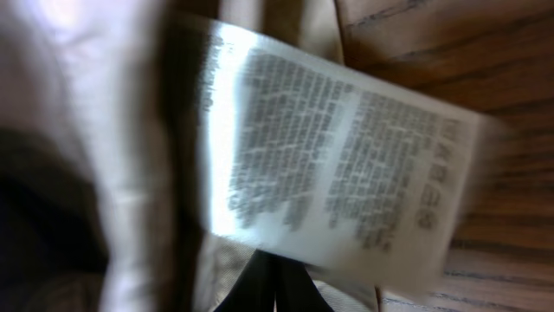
<question>How far away from the viewer does the white printed tag at (338, 183) sit in centimeters?</question>
<answer>7.7 centimetres</answer>
<question>How far is pixel (296, 34) away from the white printed tag at (338, 183) in centimeters?</question>
<answer>4.1 centimetres</answer>
<question>What's the distance from my viewpoint to pixel (370, 270) in centimeters?</question>
<answer>8.2 centimetres</answer>
